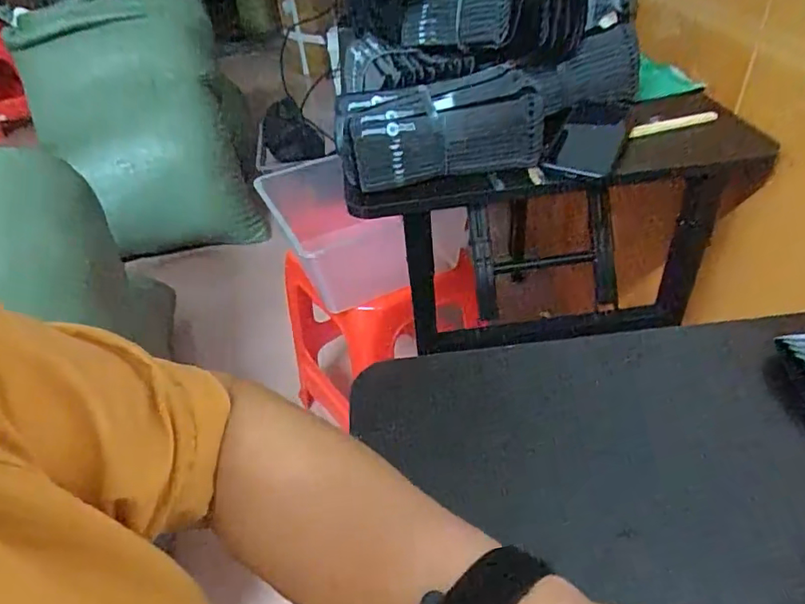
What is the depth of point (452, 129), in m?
0.574
